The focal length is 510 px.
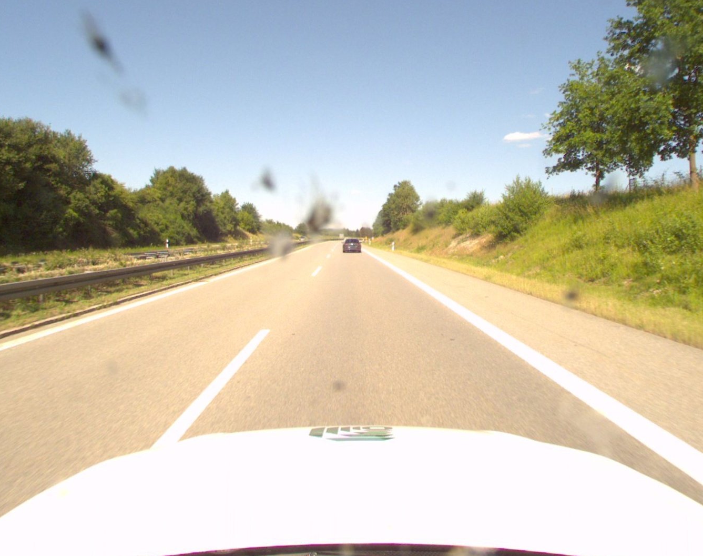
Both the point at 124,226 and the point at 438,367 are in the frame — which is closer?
the point at 438,367

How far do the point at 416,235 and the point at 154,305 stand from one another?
67.6 metres

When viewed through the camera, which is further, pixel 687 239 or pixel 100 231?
pixel 100 231

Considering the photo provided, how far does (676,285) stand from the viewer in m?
14.0

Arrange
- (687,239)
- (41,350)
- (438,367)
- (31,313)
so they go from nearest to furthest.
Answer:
(438,367), (41,350), (31,313), (687,239)

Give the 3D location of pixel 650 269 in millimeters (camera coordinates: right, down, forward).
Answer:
(9204, -309, 15955)

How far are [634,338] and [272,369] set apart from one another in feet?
16.8

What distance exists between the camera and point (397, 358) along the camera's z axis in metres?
6.38

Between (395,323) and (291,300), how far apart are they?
3947 mm

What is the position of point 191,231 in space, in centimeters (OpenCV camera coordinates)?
(-2226, -639, 6978)

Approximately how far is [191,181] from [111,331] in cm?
7173

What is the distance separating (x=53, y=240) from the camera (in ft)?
130

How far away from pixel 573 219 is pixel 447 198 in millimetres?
51752

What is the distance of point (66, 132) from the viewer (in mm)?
46532

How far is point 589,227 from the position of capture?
24.0m

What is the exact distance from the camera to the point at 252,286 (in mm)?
16181

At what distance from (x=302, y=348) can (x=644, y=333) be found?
5.08 meters

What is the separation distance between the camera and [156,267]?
16.2 metres

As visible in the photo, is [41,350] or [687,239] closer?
[41,350]

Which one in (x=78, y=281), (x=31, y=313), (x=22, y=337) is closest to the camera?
(x=22, y=337)

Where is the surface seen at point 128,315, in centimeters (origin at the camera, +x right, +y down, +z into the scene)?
(-452, 73, 1033)

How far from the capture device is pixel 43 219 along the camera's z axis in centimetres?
3680

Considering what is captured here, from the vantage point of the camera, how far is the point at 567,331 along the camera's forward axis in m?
8.02
